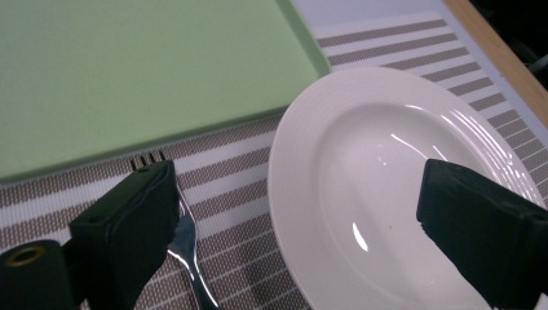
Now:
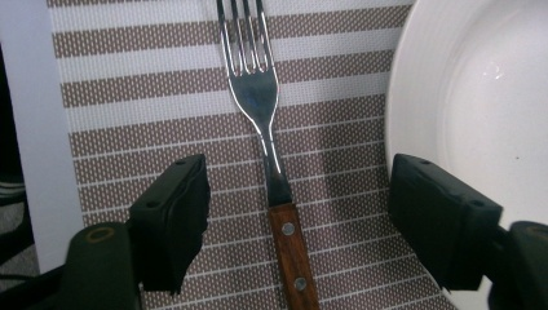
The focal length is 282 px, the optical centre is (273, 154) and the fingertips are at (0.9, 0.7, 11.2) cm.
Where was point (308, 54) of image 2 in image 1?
[214, 194]
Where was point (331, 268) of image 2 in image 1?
out of view
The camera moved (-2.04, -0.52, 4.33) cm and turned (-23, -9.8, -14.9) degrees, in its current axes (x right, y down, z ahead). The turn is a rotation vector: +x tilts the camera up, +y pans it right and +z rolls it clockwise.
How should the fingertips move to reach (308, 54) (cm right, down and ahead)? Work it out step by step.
Match in image 1: (214, 194)
Lens distortion: small
Without the rotation = (214, 194) rotated by (23, 9.8, 14.9) degrees = (269, 70)
Parallax in x = 269 − 308 = -39 px
Pixels from centre = 269 − 273 = -4 px
Depth = (focal length × move right − pixels from centre × move ahead) ÷ parallax = (282 × (-2.04) − (-4) × 4.33) ÷ (-39) = (-575.28 − (-17.32)) ÷ (-39) = -557.96 ÷ (-39) = 14.3 cm
Right of the camera = (x − centre x) × depth ÷ focal length = (308 − 273) × 14.3 ÷ 282 = 1.8 cm
Down from the camera = (y − centre y) × depth ÷ focal length = (54 − 154) × 14.3 ÷ 282 = -5.1 cm
Offset = (right, down, depth) − fingertips = (1.8, -5.1, 14.3) − (0.9, 0.7, 11.2) = (0.9, -5.8, 3.1) cm
Between the fingers? no
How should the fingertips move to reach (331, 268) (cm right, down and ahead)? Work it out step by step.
Match in image 1: out of view, so can't triangulate
Depth by eye ≈ 14.3 cm
Right of the camera = (x − centre x) × depth ÷ focal length = (331 − 273) × 14.3 ÷ 282 = 2.9 cm
Down from the camera = (y − centre y) × depth ÷ focal length = (268 − 154) × 14.3 ÷ 282 = 5.8 cm
Offset = (right, down, depth) − fingertips = (2.9, 5.8, 14.3) − (0.9, 0.7, 11.2) = (2.0, 5.1, 3.1) cm
Between the fingers? no
